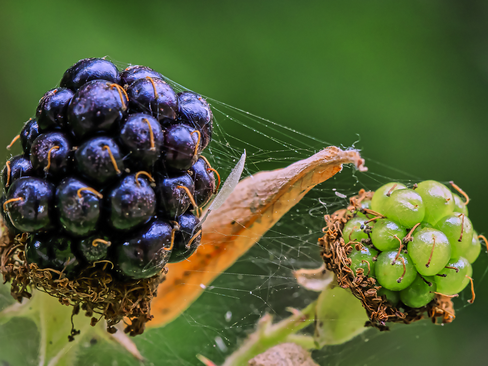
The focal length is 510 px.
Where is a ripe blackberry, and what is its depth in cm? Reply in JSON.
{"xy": [107, 189], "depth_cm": 4.1}
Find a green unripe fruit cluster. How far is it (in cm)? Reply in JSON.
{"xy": [414, 241], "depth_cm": 4.5}
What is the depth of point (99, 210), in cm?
4.0
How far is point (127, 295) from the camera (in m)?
0.046
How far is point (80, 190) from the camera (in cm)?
3.9
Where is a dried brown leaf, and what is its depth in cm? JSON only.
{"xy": [243, 226], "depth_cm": 5.3}
